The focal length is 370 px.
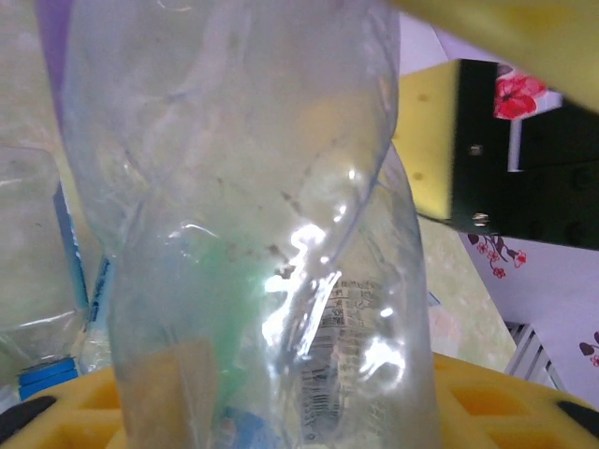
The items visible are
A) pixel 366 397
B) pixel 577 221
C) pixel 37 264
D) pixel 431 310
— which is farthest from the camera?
pixel 431 310

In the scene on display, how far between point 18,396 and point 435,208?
254 mm

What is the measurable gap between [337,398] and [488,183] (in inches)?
4.69

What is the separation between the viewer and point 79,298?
23.6 cm

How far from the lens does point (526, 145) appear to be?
0.13m

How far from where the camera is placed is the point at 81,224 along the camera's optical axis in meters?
0.29

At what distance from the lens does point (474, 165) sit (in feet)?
0.44

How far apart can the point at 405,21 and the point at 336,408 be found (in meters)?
0.59

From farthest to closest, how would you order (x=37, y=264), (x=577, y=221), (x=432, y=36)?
(x=432, y=36) > (x=37, y=264) > (x=577, y=221)

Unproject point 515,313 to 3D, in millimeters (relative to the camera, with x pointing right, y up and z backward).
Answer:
(385, -160, -651)

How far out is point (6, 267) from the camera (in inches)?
10.09

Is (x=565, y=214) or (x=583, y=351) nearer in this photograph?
(x=565, y=214)

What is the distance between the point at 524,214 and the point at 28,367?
0.27m

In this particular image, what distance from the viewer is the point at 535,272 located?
1.983 ft

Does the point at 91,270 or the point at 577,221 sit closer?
the point at 577,221

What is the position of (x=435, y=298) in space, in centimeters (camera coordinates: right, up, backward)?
(18.8, -10.3, -50.6)

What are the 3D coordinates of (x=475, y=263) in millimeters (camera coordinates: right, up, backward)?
(322, -72, -669)

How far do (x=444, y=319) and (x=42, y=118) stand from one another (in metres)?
0.51

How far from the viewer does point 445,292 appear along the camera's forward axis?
53.2cm

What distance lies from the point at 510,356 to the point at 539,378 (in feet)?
0.26

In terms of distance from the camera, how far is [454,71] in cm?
13.1

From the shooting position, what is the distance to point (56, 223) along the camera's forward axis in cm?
28.2

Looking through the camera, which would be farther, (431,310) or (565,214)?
(431,310)
